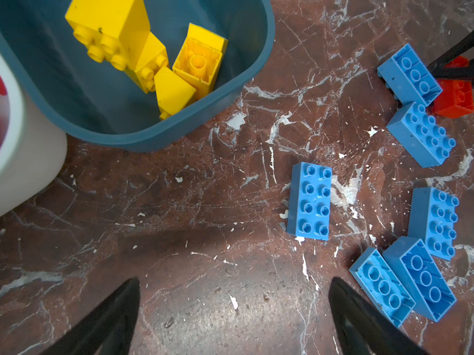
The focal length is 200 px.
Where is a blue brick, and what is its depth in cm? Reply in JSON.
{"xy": [407, 256], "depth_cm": 19.4}
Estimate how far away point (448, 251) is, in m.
0.199
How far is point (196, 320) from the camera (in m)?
0.169
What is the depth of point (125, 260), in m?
0.166
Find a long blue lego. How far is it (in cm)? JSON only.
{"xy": [372, 272], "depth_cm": 19.7}
